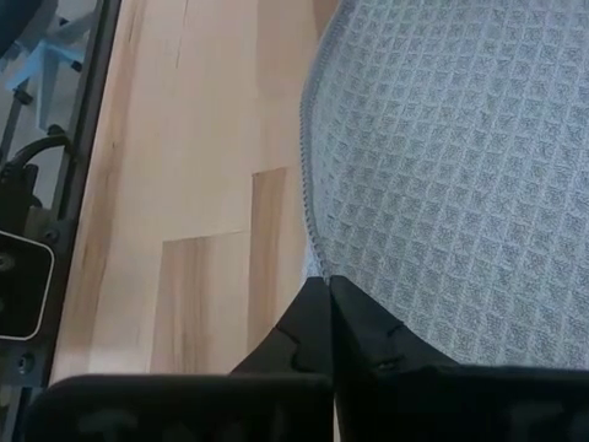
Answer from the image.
Of the spot at column 41, row 68 and the spot at column 4, row 33, nearest the camera position is the spot at column 4, row 33.
From the lens, the spot at column 346, row 82 is about 17 centimetres away.
From the lens, the spot at column 479, row 188 is about 14 centimetres away.
